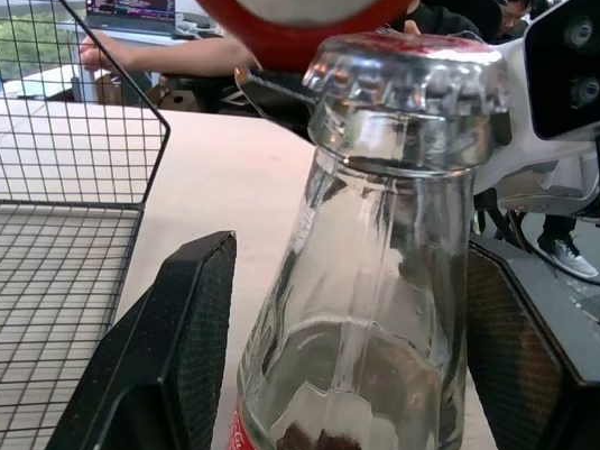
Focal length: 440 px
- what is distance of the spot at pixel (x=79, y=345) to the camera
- 23.3 centimeters.
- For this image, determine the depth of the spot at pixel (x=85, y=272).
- 28.6 centimeters.
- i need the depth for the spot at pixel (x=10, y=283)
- 26.8 centimeters.
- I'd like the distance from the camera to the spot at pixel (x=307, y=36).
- 8.3 centimeters.
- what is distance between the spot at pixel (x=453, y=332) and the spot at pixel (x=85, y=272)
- 26.5 centimeters.
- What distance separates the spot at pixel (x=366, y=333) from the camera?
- 8.3 centimeters.
